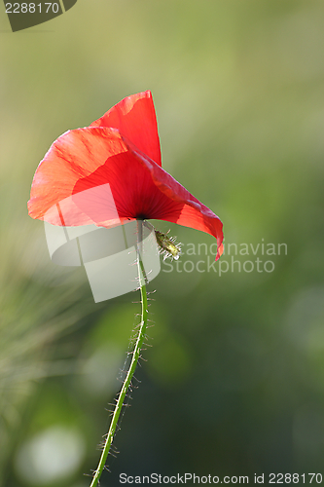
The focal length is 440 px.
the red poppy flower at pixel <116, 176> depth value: 15.2 cm.
